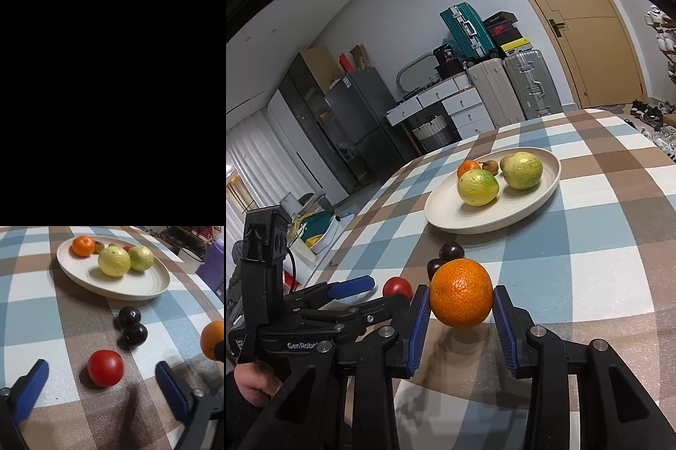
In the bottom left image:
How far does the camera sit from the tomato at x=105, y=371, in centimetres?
approximately 12.2 cm
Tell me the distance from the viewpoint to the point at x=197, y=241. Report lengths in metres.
approximately 1.263 m
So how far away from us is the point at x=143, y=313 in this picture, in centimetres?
approximately 21.3 cm
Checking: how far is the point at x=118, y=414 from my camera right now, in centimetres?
approximately 13.1 cm
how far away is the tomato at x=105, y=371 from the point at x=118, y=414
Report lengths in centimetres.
approximately 4.8 cm
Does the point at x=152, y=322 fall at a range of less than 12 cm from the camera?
no
